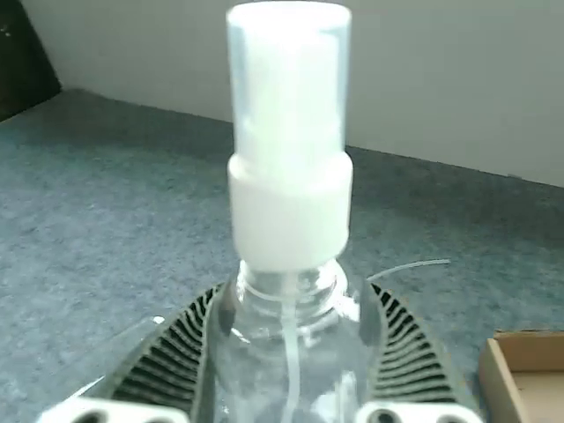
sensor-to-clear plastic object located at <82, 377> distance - 287 millimetres.
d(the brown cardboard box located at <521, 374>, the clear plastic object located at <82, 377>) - 305 millimetres.
